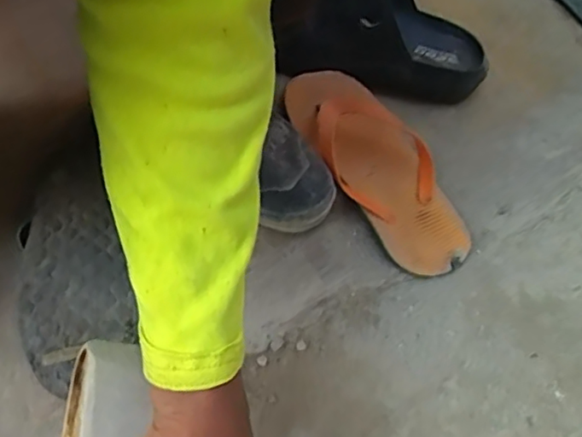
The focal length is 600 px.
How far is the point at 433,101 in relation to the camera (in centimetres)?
60.8

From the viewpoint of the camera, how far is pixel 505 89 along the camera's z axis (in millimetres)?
671

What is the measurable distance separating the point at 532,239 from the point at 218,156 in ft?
1.23

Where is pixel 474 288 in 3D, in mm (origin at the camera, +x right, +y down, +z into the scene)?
(156, 60, 509)

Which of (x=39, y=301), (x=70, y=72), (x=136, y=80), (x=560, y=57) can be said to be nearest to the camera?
(x=136, y=80)

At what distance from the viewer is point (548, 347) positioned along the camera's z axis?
0.47 m

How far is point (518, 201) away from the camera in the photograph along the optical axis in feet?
1.88

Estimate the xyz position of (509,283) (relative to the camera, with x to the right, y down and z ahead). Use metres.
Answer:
(0.187, 0.056, 0.515)

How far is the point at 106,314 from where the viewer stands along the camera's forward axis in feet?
1.40

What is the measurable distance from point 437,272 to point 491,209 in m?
0.10

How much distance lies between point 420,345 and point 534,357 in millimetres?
88

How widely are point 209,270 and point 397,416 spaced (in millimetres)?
220

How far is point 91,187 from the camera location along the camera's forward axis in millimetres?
496

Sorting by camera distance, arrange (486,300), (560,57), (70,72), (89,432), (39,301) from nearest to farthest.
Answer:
(89,432) < (39,301) < (486,300) < (70,72) < (560,57)

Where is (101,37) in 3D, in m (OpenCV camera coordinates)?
(-0.083, -0.079, 0.264)

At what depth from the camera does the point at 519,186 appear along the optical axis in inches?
23.16

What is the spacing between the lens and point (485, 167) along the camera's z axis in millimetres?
578

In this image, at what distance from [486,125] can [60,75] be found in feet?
1.41

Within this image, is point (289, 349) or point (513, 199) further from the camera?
point (513, 199)

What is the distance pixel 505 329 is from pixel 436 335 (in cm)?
5.8

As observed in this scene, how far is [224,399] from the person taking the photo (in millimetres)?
292

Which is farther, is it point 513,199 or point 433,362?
point 513,199

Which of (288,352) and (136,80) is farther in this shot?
(288,352)
